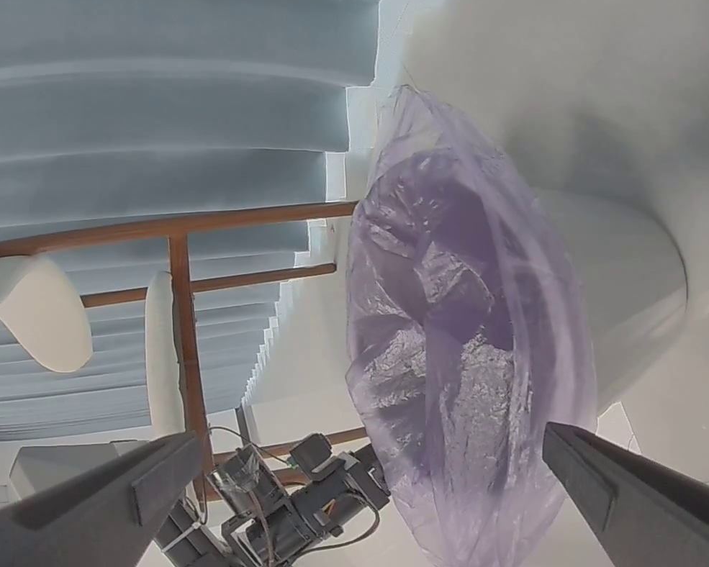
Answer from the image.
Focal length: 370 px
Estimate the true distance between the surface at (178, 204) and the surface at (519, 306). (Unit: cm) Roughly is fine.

83 centimeters

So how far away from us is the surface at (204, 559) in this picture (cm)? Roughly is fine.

29 centimeters

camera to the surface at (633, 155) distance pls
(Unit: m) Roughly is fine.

0.29 meters

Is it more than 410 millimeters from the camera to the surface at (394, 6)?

yes

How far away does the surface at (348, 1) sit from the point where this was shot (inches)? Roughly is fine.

22 inches

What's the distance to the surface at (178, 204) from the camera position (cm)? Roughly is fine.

80 centimeters

